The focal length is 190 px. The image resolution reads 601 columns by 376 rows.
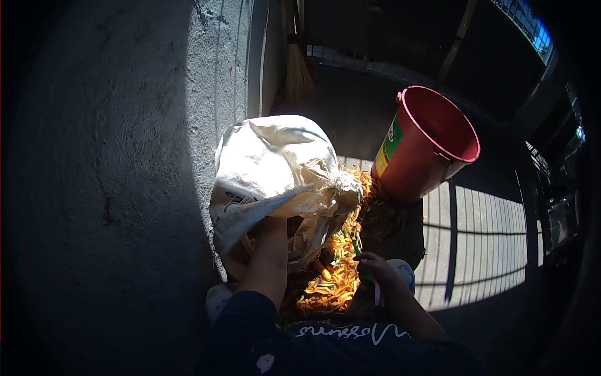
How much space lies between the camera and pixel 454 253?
2.824 feet

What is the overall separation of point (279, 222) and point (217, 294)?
0.246 m

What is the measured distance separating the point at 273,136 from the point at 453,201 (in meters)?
1.246

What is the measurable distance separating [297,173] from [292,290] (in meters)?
0.525

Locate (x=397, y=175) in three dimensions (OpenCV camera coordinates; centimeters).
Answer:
(48.4, -7.7, 84.9)

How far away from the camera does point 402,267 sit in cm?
41.4

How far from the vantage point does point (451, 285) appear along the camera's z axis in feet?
2.549

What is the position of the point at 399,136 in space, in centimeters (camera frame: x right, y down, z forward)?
(42.8, -23.0, 70.8)

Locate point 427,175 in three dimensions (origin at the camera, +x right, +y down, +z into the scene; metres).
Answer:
(0.599, -0.071, 0.744)

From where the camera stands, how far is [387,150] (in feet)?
2.766

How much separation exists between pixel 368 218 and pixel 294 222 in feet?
1.612

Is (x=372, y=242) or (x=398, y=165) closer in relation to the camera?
(x=398, y=165)

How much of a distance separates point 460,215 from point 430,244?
36.5 cm

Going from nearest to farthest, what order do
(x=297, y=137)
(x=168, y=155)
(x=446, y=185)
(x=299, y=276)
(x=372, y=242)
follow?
(x=168, y=155), (x=297, y=137), (x=299, y=276), (x=372, y=242), (x=446, y=185)

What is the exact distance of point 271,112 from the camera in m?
1.295

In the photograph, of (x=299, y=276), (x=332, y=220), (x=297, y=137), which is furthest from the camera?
(x=299, y=276)

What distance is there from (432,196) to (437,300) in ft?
2.149

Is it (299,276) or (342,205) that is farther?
(299,276)

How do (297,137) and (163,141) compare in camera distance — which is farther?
(297,137)

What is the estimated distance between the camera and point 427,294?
0.778 m

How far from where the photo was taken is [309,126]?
57.1cm

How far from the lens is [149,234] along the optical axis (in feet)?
1.085

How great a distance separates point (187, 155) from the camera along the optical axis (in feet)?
1.495
